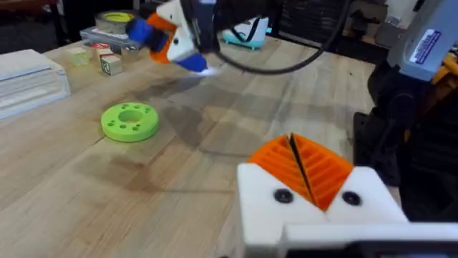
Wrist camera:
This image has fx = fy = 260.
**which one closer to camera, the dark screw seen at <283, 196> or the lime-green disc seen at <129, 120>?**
the dark screw

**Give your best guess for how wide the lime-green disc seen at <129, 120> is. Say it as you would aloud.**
nine centimetres

